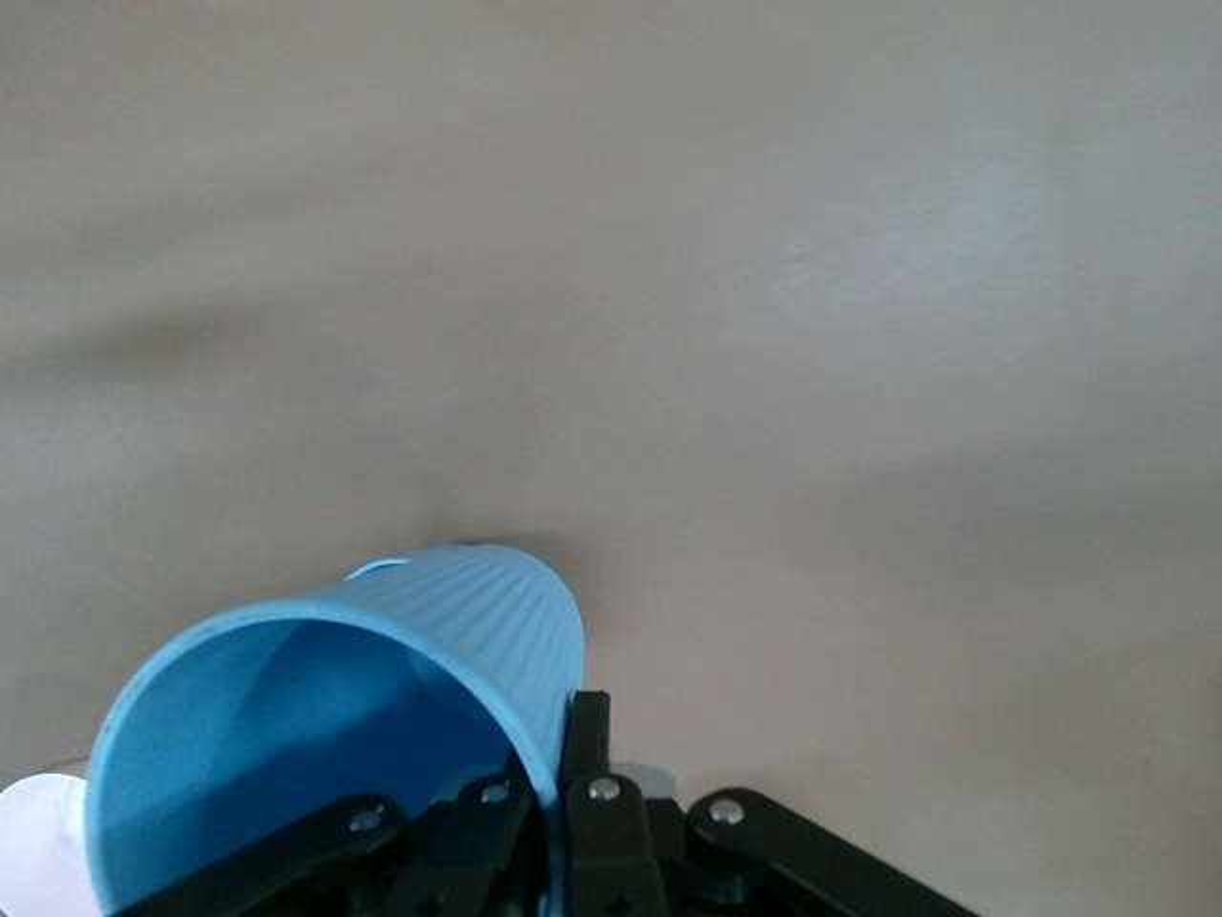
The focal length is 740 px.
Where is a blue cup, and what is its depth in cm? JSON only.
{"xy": [396, 682], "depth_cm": 21.5}
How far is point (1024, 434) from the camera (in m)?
0.466
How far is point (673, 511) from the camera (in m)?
0.490
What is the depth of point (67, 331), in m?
0.502
